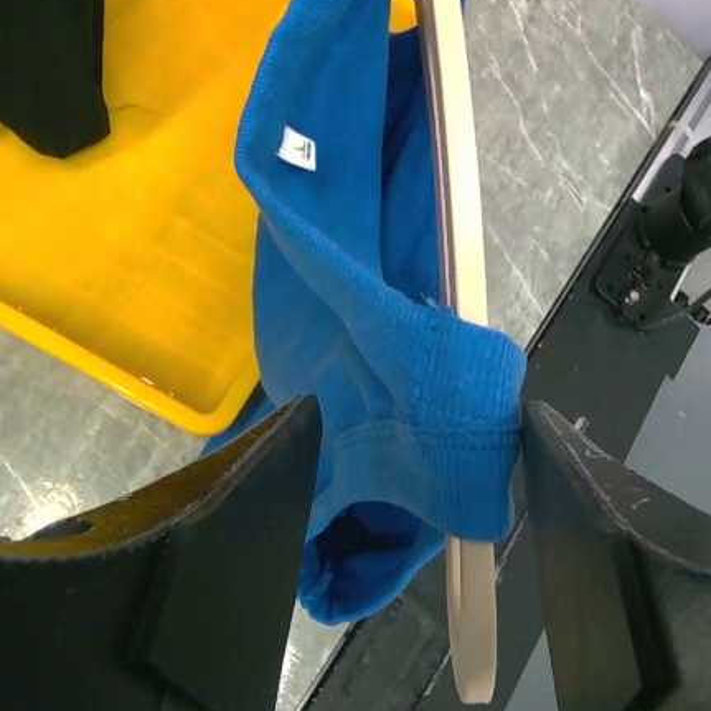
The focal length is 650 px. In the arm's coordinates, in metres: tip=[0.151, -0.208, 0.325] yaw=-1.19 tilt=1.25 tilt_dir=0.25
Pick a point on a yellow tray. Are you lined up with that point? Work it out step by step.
Yellow tray: at (109, 256)
Spot straight below the gripper: (420, 412)
Gap right in the picture ≈ -0.118 m
Gap up in the picture ≈ 0.159 m
Picture right, in the arm's axes = (cos(yaw), sin(yaw)) = (cos(-1.19), sin(-1.19)) = (0.372, -0.928)
Picture up, in the arm's axes = (-sin(yaw), cos(yaw)) = (0.928, 0.372)
Move = gap right × picture right + gap up × picture up = -0.118 × (0.372, -0.928) + 0.159 × (0.928, 0.372) = (0.104, 0.169) m
Target = tip + move = (0.151, -0.208) + (0.104, 0.169) = (0.255, -0.039) m
Distance to move = √(0.104² + 0.169²) = 0.198 m
Lined up (within 0.02 m)? 0.198 ≥ 0.02, so no
